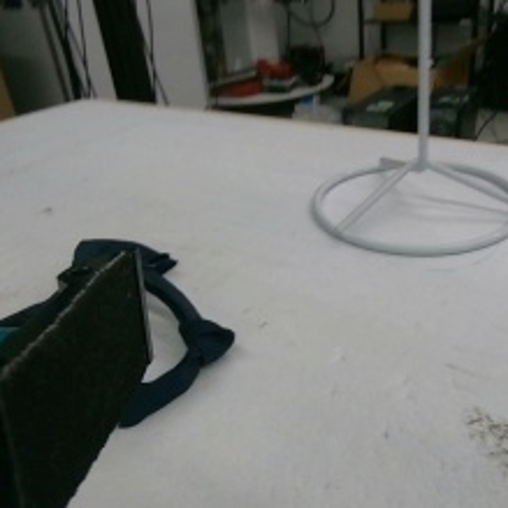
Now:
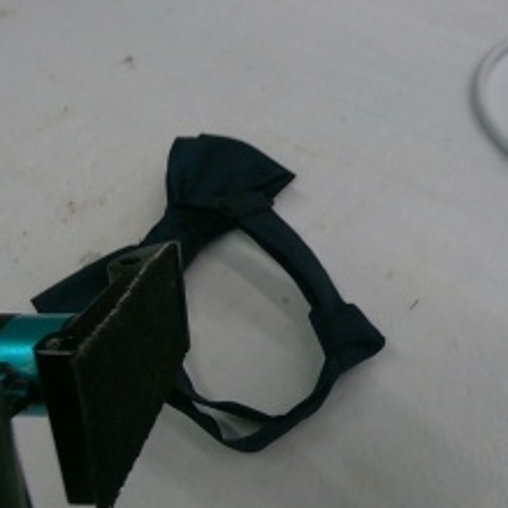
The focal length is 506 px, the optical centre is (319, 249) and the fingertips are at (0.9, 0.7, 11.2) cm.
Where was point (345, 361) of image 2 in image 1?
[204, 349]
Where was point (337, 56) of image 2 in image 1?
[214, 195]
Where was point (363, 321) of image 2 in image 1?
[218, 325]
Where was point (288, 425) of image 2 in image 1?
[162, 401]
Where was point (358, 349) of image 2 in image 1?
[213, 340]
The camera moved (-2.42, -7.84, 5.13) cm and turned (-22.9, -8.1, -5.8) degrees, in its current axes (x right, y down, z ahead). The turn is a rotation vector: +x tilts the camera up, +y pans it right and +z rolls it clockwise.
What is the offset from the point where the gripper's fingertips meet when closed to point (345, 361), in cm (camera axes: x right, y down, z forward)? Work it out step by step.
In image 1: (204, 349)
Lens distortion: small
With the camera's turn undone = (204, 349) rotated by (22.9, 8.1, 5.8) degrees = (279, 136)
Parallax in y = 136 - 361 = -225 px
Pixels from centre = 136 - 249 = -113 px
Depth = (focal length · move down - pixels from centre · move ahead) / parallax = (506 · (-7.84) - (-113) · 5.13) / (-225) = (-3967.04 - (-579.69)) / (-225) = -3387.35 / (-225) = 15.1 cm
Right of the camera = (x - centre x) · depth / focal length = (345 - 319) · 15.1 / 506 = 0.8 cm
Down from the camera = (y - centre y) · depth / focal length = (361 - 249) · 15.1 / 506 = 3.3 cm
Offset = (right, down, depth) - fingertips = (0.8, 3.3, 15.1) - (0.9, 0.7, 11.2) = (-0.1, 2.6, 3.9) cm
Is that point where the fingertips would close? no
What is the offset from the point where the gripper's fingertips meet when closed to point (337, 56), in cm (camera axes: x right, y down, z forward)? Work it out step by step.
In image 1: (214, 195)
Lens distortion: small
With the camera's turn undone = (214, 195) rotated by (22.9, 8.1, 5.8) degrees = (296, -36)
Parallax in y = -36 - 56 = -92 px
Pixels from centre = -36 - 249 = -285 px
Depth = (focal length · move down - pixels from centre · move ahead) / parallax = (506 · (-7.84) - (-285) · 5.13) / (-92) = (-3967.04 - (-1462.05)) / (-92) = -2504.99 / (-92) = 27.2 cm
Right of the camera = (x - centre x) · depth / focal length = (337 - 319) · 27.2 / 506 = 1.0 cm
Down from the camera = (y - centre y) · depth / focal length = (56 - 249) · 27.2 / 506 = -10.4 cm
Offset = (right, down, depth) - fingertips = (1.0, -10.4, 27.2) - (0.9, 0.7, 11.2) = (0.1, -11.1, 16.0) cm
Is that point where the fingertips would close? no
